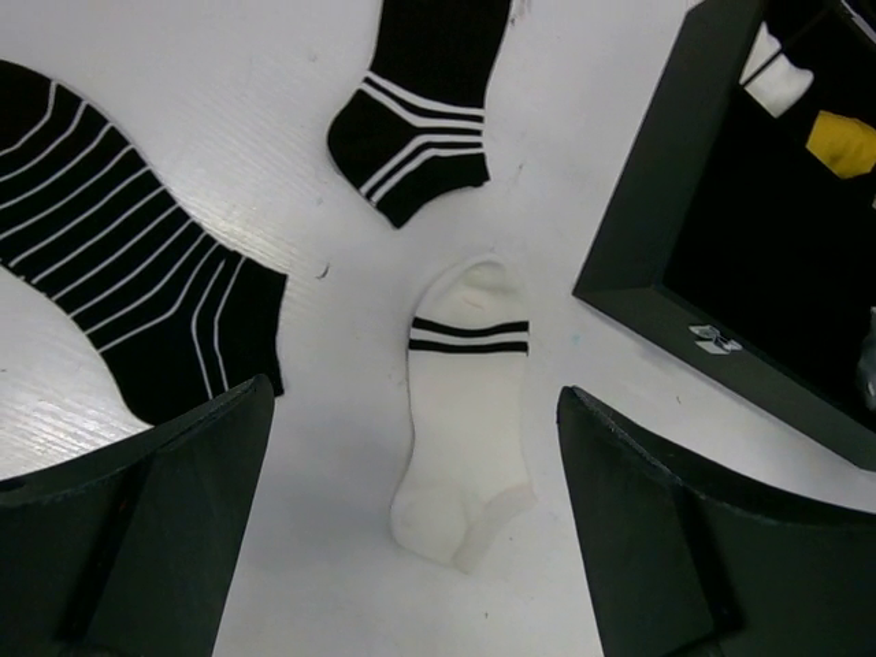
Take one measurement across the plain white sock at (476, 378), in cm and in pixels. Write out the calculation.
Physical size ≈ 19.2 cm
Opposite edges: (456, 566), (490, 256)
Apparent size = √((490 − 456)² + (566 − 256)²) = 312 px
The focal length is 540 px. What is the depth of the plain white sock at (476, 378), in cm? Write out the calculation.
Depth = focal length × physical size ÷ apparent size = 540 × 19.2 ÷ 312 = 33.2 cm
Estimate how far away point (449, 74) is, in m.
0.326
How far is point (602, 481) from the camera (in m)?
0.110
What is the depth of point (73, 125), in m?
0.255
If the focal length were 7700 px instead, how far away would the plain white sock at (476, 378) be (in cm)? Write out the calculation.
Depth = focal length × physical size ÷ apparent size = 7700 × 19.2 ÷ 312 = 473.8 cm
